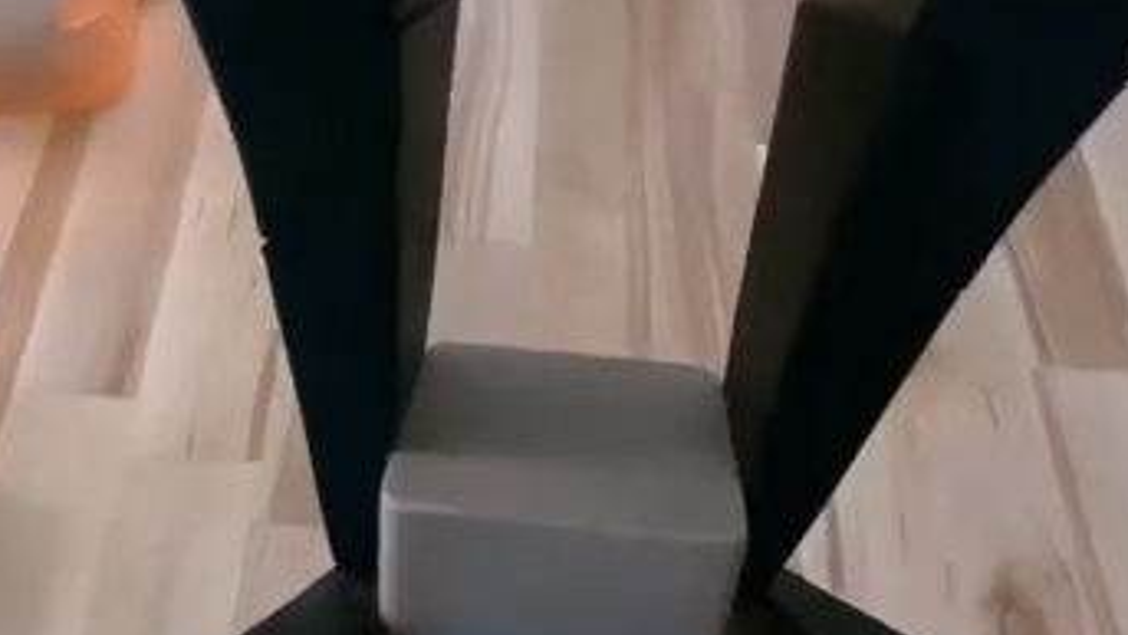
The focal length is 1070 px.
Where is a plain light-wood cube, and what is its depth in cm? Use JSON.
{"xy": [564, 570], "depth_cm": 9.1}
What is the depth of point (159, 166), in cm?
41.6
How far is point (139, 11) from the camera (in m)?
0.45
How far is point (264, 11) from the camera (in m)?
0.07
